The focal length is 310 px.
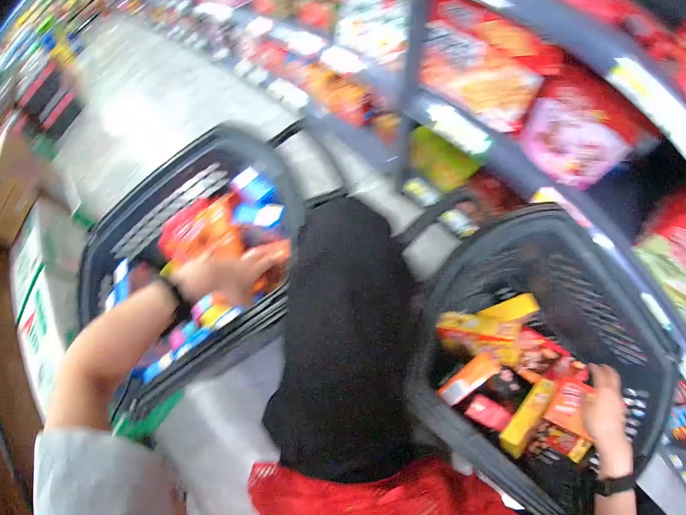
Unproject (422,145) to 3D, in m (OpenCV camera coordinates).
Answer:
(0.174, -0.262, 0.674)

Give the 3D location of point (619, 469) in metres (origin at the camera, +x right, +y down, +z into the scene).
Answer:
(0.323, 0.252, 0.194)

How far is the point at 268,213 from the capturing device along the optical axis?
1.674ft

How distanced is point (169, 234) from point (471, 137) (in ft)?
1.969

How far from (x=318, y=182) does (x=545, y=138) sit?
0.355 meters

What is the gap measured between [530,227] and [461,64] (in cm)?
28.7

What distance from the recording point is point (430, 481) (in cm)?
27.9

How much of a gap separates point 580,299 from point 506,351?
6.94 inches

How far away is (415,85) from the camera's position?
0.517m

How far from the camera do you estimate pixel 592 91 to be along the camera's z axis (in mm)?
284

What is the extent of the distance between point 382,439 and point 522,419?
0.289m

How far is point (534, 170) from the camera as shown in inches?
16.45

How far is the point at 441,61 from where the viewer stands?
435 millimetres

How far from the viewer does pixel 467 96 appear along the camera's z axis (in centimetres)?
45.4

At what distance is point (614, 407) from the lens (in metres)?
0.263

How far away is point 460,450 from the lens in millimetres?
304

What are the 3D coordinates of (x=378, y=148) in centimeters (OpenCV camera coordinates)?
(9.3, -31.4, 85.7)

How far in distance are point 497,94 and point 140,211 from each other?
678mm
